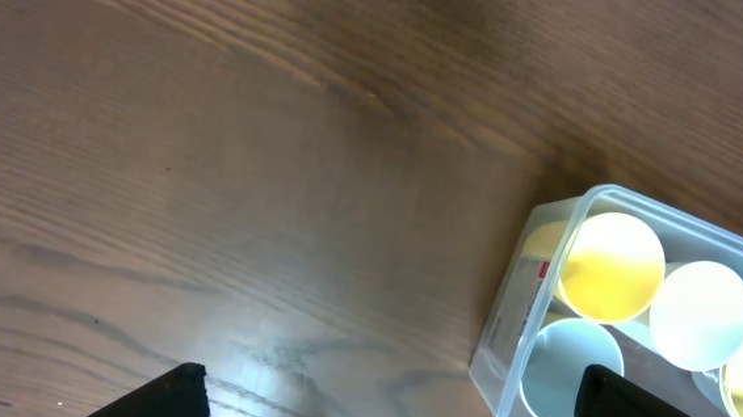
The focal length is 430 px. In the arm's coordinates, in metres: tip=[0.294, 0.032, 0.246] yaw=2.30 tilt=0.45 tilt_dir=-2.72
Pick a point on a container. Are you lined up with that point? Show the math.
Container: at (693, 240)
Going straight down, the gripper lands at: (339, 269)
Gap right in the image ≈ 0.254 m
Gap up in the image ≈ 0.028 m
Image right, in the arm's axes = (cos(yaw), sin(yaw)) = (cos(2.30), sin(2.30)) = (-0.666, 0.746)
Image up, in the arm's axes = (-sin(yaw), cos(yaw)) = (-0.746, -0.666)
Move = gap right × image right + gap up × image up = 0.254 × (-0.666, 0.746) + 0.028 × (-0.746, -0.666) = (-0.190, 0.171) m
Goal = tip + move = (0.294, 0.032) + (-0.190, 0.171) = (0.104, 0.203) m
Distance to move = √((-0.190)² + 0.171²) = 0.256 m
Lined up (within 0.02 m)? 0.256 ≥ 0.02, so no
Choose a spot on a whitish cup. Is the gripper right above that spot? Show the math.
Whitish cup: at (574, 342)
Going straight down, the gripper lands at: (339, 269)
Gap right in the image ≈ 0.154 m
Gap up in the image ≈ -0.041 m
Image right, in the arm's axes = (cos(yaw), sin(yaw)) = (cos(2.30), sin(2.30)) = (-0.666, 0.746)
Image up, in the arm's axes = (-sin(yaw), cos(yaw)) = (-0.746, -0.666)
Move = gap right × image right + gap up × image up = 0.154 × (-0.666, 0.746) + (-0.041) × (-0.746, -0.666) = (-0.072, 0.142) m
Goal = tip + move = (0.294, 0.032) + (-0.072, 0.142) = (0.222, 0.174) m
Distance to move = √((-0.072)² + 0.142²) = 0.159 m
Lined up (within 0.02 m)? 0.159 ≥ 0.02, so no
